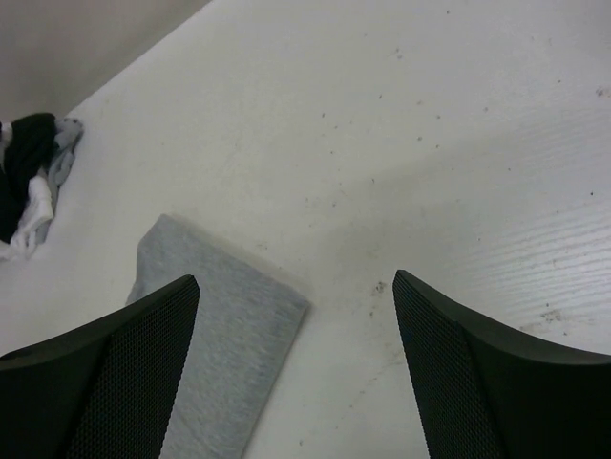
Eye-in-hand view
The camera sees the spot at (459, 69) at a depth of 26.4 cm.
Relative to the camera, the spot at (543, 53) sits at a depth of 23.4 cm.
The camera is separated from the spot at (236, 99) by 40.0 cm.
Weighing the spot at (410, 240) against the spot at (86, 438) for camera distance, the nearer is the spot at (86, 438).
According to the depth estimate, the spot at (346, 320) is 25.6 cm from the camera.
